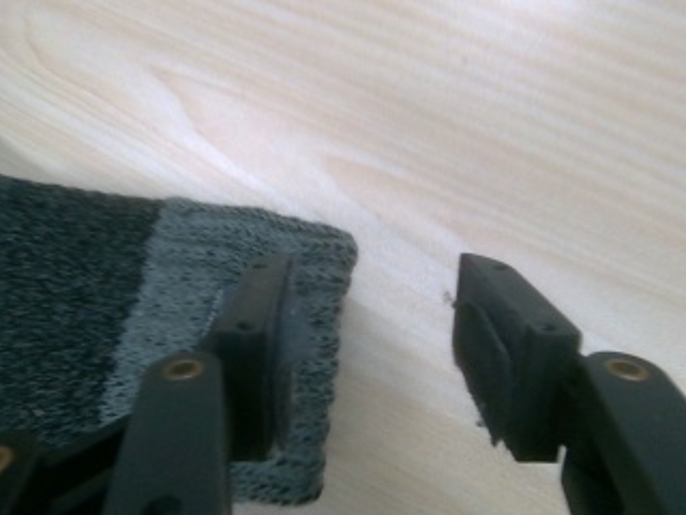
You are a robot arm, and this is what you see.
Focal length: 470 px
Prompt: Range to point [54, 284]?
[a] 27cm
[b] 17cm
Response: b

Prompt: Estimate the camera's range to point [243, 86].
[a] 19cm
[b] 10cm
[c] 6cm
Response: a

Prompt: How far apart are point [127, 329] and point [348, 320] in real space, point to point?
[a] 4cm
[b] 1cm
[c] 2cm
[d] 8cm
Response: d

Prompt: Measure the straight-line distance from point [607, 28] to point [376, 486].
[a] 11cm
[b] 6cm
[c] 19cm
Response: c

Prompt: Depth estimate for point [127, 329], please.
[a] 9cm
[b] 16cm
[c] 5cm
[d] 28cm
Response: b

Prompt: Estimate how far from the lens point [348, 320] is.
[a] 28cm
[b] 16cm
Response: b

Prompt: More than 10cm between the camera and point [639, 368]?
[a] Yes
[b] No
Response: b

